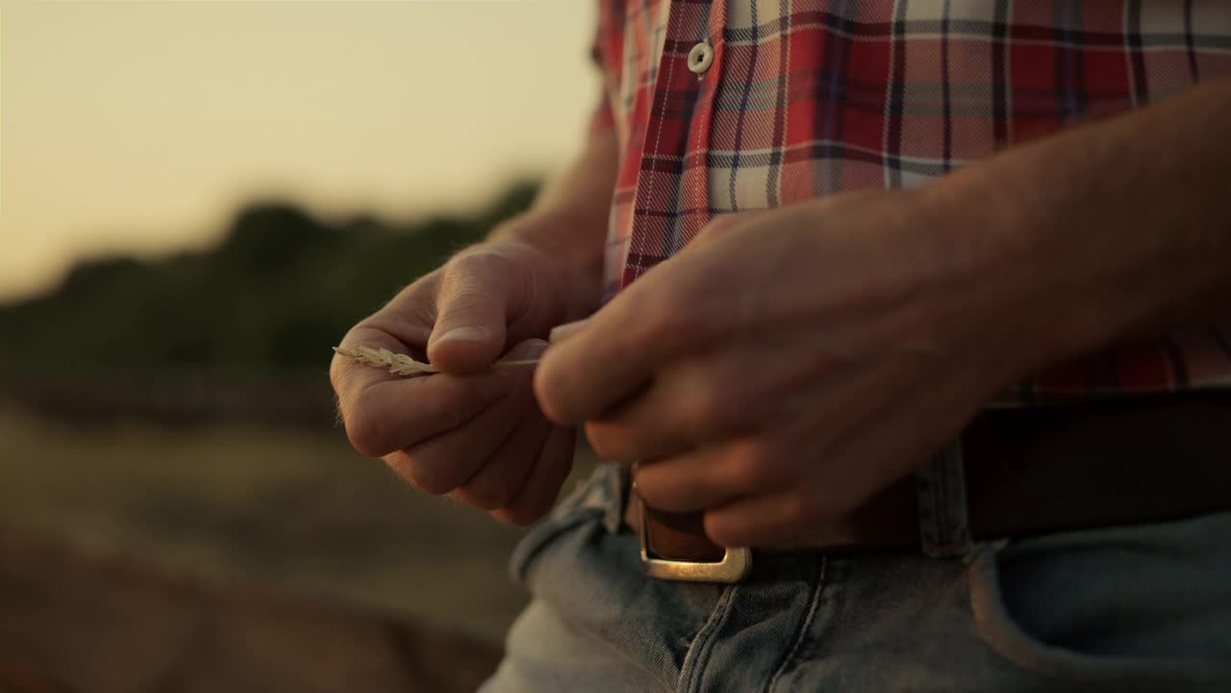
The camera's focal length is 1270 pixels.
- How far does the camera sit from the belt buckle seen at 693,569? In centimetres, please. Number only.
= 49.7
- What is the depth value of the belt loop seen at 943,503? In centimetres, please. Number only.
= 44.7
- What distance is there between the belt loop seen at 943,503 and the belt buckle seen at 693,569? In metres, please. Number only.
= 0.104
